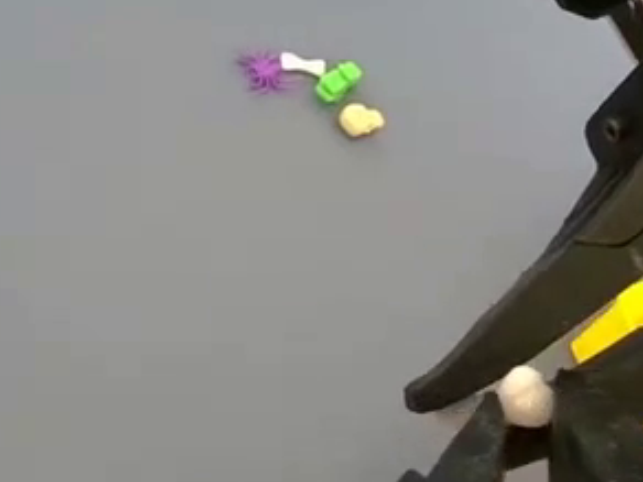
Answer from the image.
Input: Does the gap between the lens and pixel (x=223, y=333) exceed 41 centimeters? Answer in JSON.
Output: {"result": false}
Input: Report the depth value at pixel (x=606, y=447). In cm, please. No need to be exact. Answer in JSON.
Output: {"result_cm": 7}
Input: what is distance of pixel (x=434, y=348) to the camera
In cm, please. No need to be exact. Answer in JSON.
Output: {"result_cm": 35}
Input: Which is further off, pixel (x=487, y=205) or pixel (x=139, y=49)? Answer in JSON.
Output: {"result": "pixel (x=487, y=205)"}
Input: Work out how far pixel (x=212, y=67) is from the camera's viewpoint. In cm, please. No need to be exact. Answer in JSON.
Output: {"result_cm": 37}
